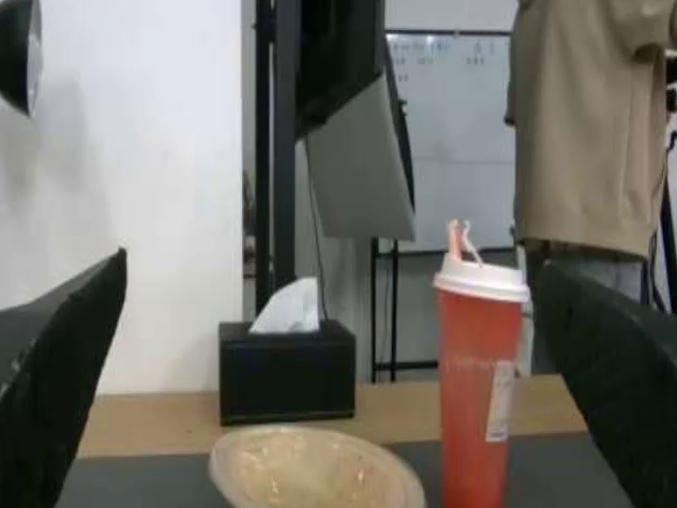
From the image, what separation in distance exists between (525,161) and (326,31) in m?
0.80

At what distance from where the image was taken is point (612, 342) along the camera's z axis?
0.350 ft

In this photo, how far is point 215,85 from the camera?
2.815ft

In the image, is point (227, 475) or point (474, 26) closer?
point (227, 475)

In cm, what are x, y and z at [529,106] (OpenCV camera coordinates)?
(52.1, -30.3, 148.8)

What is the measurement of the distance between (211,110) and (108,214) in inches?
8.39

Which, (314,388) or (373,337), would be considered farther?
(373,337)

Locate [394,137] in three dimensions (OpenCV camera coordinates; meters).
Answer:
(0.185, -0.297, 1.810)

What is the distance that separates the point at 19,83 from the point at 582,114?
1243 millimetres

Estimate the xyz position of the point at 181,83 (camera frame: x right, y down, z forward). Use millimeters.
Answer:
(-261, -212, 846)

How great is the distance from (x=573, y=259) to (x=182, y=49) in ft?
3.50

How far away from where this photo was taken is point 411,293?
10.120ft

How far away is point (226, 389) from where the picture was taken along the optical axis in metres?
0.72

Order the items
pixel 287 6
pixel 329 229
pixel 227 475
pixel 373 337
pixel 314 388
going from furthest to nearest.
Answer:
pixel 373 337, pixel 329 229, pixel 287 6, pixel 314 388, pixel 227 475

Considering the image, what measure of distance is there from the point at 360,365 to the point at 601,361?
291.4 centimetres

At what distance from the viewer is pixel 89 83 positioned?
815 mm

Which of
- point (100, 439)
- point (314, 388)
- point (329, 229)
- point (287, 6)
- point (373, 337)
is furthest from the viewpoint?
point (373, 337)

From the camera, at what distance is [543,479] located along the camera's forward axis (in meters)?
0.61

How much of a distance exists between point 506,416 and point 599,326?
0.43 m

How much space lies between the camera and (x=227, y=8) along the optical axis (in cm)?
85.8

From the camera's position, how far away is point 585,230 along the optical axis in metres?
1.34

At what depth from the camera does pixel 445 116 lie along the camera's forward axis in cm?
289.8

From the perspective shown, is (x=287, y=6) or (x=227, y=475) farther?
(x=287, y=6)
